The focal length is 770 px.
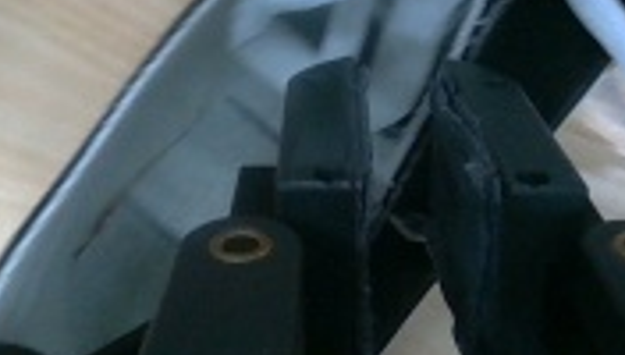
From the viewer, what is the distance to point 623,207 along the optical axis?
189 millimetres

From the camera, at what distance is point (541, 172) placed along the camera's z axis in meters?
0.079

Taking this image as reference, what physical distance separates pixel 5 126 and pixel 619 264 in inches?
5.94

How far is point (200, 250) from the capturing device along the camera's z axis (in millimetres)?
73

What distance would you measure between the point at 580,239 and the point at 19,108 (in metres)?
0.145

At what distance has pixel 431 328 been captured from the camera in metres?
0.182

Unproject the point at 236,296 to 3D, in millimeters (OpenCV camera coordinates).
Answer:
(-6, 10, 67)

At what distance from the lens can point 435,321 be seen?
18.3cm

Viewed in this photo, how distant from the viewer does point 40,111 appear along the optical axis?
0.183 meters

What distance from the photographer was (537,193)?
3.00 inches

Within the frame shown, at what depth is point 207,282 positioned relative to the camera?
0.069 meters

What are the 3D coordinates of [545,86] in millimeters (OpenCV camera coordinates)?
(54, -21, 179)

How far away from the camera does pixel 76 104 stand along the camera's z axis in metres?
0.183

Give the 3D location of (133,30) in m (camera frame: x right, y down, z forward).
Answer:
(-0.044, -0.036, 0.186)
